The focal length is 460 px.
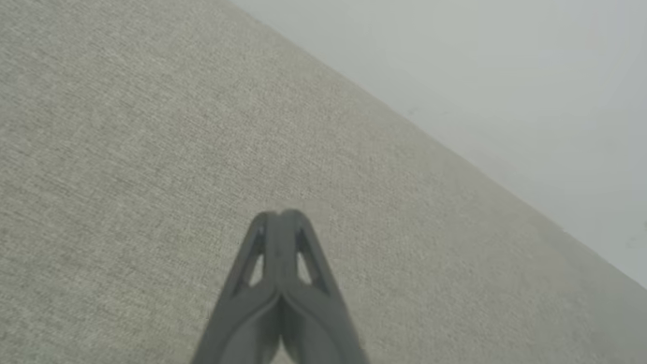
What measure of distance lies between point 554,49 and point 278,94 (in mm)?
459

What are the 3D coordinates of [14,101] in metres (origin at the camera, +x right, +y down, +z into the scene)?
(-0.140, -0.037, 0.198)

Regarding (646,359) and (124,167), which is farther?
(646,359)

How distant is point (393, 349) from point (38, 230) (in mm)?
179

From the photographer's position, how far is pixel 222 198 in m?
0.237

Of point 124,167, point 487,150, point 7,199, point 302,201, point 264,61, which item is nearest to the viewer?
point 7,199

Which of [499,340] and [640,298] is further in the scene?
[640,298]

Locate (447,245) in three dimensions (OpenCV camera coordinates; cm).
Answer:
(9.0, 4.7, 34.0)

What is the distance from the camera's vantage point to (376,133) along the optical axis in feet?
1.311

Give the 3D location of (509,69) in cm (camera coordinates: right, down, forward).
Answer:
(25.7, -15.6, 65.1)

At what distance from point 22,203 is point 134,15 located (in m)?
0.176

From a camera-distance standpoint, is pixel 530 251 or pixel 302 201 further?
pixel 530 251

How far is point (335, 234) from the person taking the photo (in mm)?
272

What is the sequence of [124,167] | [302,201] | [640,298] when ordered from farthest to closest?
1. [640,298]
2. [302,201]
3. [124,167]

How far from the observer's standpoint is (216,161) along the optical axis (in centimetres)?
25.3

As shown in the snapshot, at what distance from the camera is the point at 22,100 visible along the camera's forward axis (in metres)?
0.201

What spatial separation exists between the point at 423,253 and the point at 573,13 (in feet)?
1.514

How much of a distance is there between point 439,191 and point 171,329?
10.72 inches

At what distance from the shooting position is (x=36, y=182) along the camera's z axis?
0.592ft

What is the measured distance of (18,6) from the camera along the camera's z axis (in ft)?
0.784

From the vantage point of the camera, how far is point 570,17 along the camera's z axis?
604mm

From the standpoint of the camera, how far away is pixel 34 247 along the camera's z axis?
165 mm

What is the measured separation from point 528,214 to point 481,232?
12.9 centimetres
